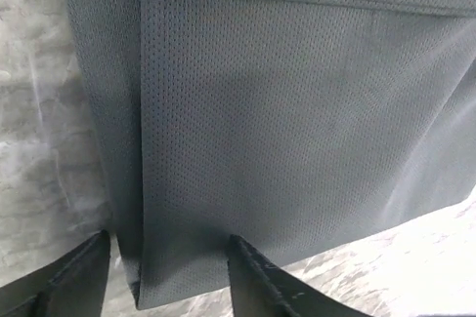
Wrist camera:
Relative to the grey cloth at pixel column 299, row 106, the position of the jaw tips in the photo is lower.
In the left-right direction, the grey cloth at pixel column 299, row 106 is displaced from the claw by 5 centimetres to the right.
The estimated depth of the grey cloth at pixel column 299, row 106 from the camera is 13 centimetres.
